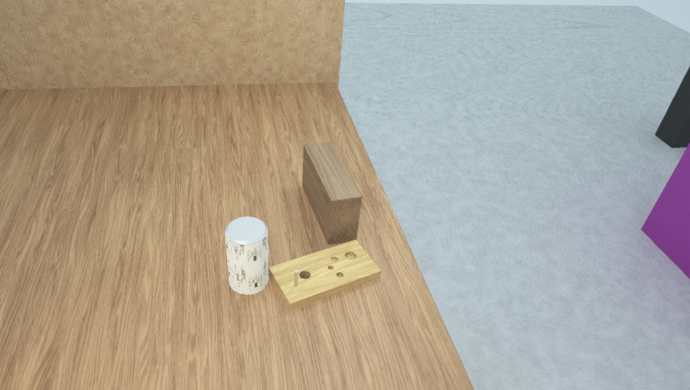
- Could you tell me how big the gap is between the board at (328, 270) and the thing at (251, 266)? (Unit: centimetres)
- around 0.4 cm
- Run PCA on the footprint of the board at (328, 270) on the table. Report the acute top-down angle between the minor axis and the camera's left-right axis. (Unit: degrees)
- around 58°
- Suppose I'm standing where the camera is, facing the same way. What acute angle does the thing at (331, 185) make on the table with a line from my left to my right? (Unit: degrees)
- around 72°
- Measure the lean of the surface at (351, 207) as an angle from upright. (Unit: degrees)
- around 0°
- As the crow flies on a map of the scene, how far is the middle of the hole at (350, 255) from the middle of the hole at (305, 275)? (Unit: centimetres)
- around 9.5 cm
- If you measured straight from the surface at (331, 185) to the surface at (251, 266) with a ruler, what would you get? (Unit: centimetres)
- around 22.0 cm
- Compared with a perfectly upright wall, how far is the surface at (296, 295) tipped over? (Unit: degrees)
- around 90°
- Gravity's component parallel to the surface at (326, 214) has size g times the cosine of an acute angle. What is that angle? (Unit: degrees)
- around 0°
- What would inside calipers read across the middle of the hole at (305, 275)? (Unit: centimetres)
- around 2.0 cm
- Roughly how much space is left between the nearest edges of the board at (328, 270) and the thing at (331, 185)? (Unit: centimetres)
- around 1.4 cm
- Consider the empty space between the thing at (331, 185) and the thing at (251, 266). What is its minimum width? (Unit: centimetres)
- around 13.5 cm
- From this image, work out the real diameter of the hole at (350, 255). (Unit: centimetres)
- around 2.1 cm
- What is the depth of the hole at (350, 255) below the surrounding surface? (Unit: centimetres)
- around 0.8 cm
